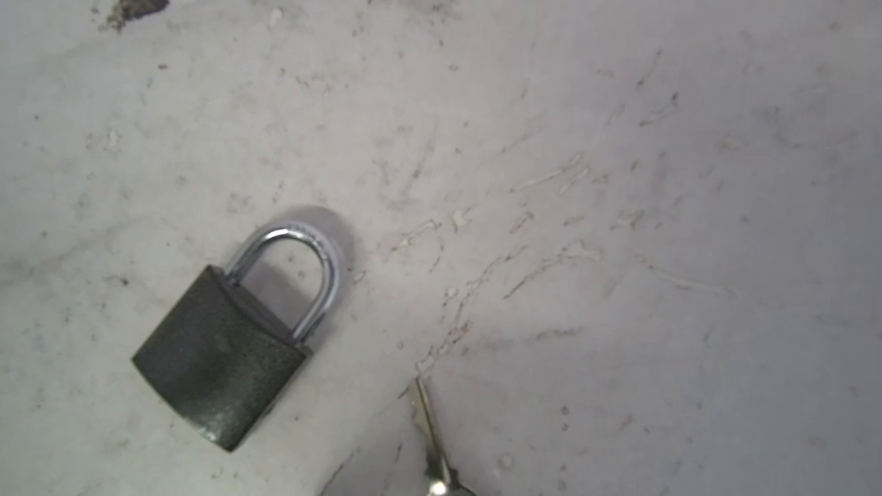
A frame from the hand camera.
The thin key near (437, 472) is placed, relative to the black padlock near (220, 358), to the right in this shot.
The vertical direction in the picture that takes the thin key near (437, 472) to the black padlock near (220, 358) is up.
